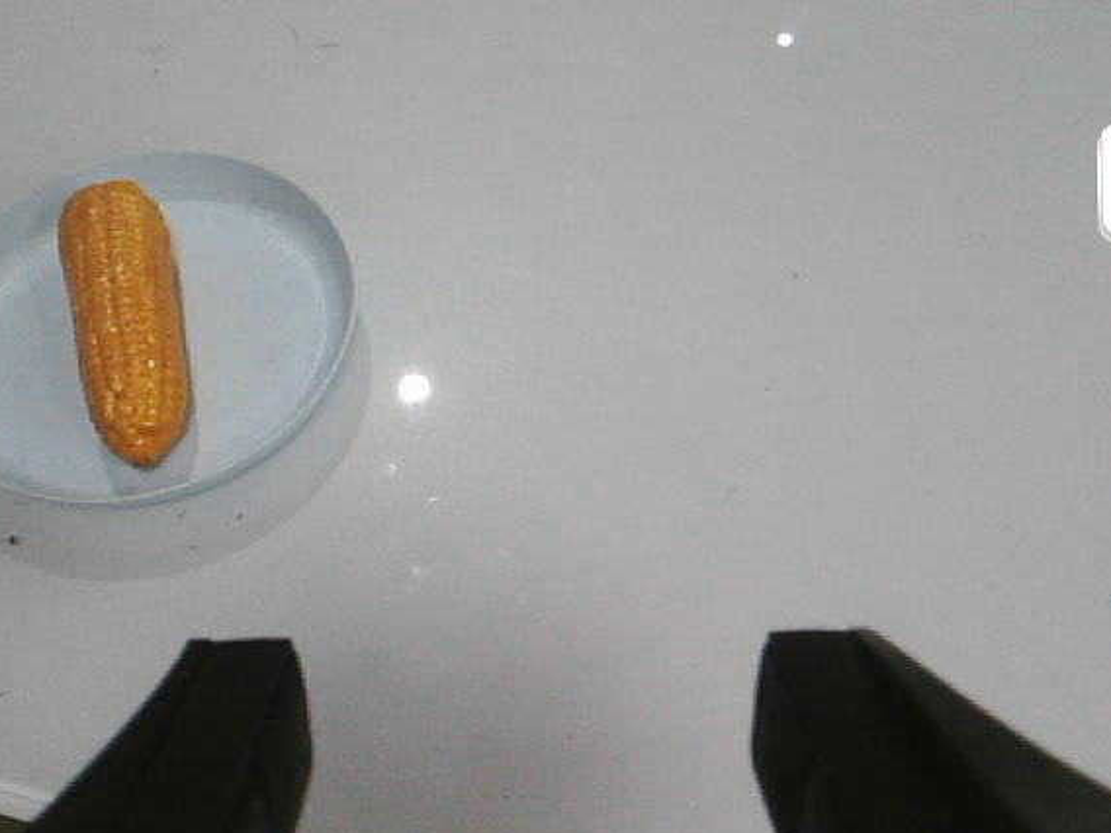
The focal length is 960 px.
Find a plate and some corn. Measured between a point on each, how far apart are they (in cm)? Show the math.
Plate: pixel (261, 253), depth ~ 45.6 cm
Corn: pixel (116, 255), depth ~ 39.9 cm
Offset in the image plane ~ 4.6 cm
Depth offset = 45.6 - 39.9 = 5.7 cm
Straight-line distance = sqrt(offset in the image plane**2 + depth offset**2) = sqrt(4.6**2 + 5.7**2) = 7.3 cm
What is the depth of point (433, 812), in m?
0.335
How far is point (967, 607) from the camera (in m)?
0.369
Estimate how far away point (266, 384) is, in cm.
41.9
